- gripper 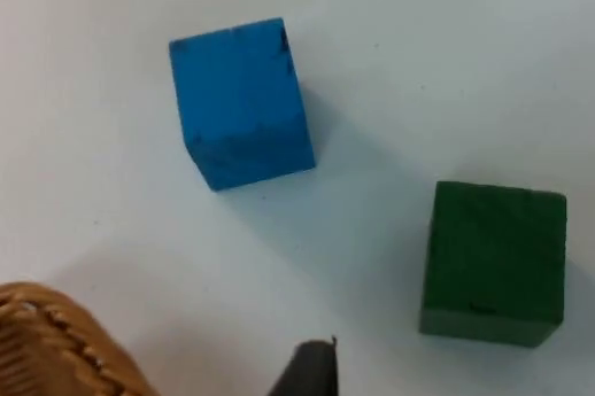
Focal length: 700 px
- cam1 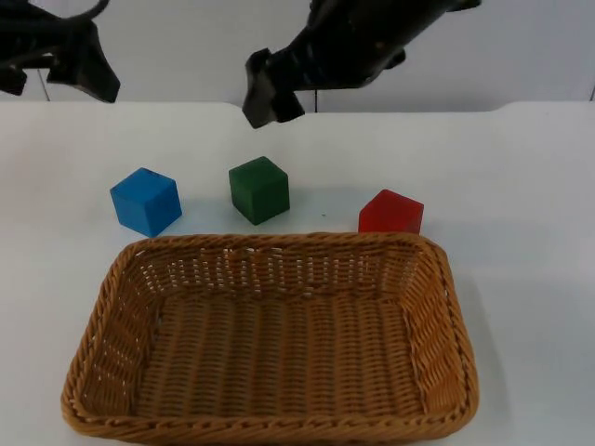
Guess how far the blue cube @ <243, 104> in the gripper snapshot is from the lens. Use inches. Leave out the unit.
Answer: 10.7
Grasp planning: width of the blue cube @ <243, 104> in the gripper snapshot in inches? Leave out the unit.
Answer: 1.8
